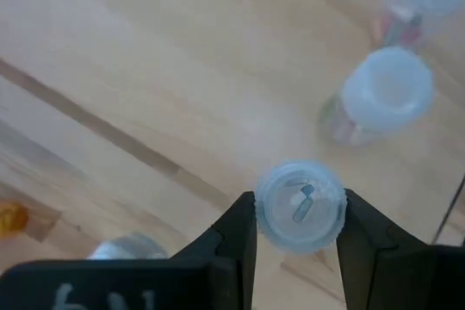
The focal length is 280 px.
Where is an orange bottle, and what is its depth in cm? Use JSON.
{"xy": [4, 216], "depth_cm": 27.7}
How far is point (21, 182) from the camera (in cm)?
31.1
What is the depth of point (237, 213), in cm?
8.4
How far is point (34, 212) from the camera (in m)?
0.31
